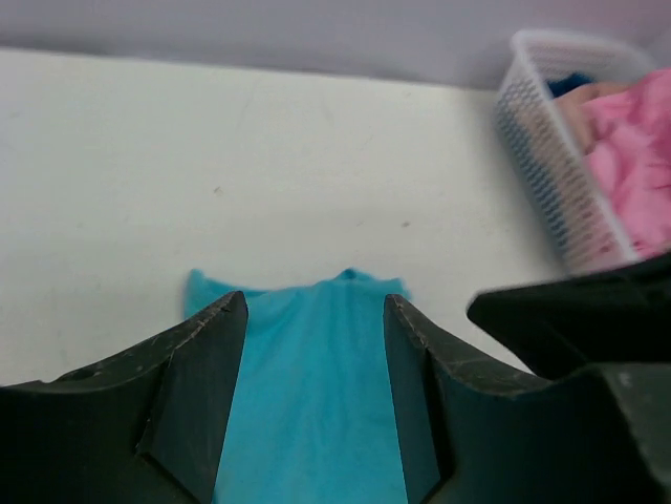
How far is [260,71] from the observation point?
1.576 feet

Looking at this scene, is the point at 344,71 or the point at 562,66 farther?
the point at 562,66

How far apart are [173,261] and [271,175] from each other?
0.134m

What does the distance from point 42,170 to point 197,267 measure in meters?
0.161

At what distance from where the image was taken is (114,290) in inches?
13.39

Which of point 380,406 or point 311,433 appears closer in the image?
point 311,433

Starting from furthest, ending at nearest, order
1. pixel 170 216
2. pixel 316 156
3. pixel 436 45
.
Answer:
1. pixel 436 45
2. pixel 316 156
3. pixel 170 216

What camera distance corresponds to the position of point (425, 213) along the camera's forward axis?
0.470 meters

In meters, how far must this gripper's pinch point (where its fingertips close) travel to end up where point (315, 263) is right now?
0.254

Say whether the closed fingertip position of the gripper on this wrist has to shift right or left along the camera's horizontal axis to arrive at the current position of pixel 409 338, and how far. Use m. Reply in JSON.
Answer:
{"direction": "right", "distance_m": 0.025}

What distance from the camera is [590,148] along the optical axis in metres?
0.438

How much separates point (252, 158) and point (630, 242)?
0.396 meters

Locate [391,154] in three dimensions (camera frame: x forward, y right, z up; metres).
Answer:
(0.490, 0.076, 0.120)

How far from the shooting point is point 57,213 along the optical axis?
350mm

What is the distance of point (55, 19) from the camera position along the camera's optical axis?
39.4cm

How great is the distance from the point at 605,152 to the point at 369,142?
0.251 metres

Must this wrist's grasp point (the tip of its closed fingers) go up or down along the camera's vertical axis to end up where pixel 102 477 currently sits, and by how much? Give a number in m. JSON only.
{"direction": "down", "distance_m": 0.017}

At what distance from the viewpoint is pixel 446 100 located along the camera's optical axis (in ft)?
1.835

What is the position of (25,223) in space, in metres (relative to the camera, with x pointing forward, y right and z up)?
(0.339, -0.252, 0.027)

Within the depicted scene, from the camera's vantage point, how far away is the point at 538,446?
1.80 inches

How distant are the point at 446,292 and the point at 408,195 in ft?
0.388

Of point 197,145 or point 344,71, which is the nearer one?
point 197,145

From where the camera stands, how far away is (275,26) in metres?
0.448

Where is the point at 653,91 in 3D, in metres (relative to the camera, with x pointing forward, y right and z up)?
(0.566, 0.453, 0.228)

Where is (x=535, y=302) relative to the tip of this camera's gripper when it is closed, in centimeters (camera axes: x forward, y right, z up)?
(3.4, 9.8, -0.4)

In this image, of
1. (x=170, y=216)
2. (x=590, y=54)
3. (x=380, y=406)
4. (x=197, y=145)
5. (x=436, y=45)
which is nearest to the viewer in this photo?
(x=380, y=406)

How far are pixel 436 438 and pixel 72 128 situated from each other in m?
0.431
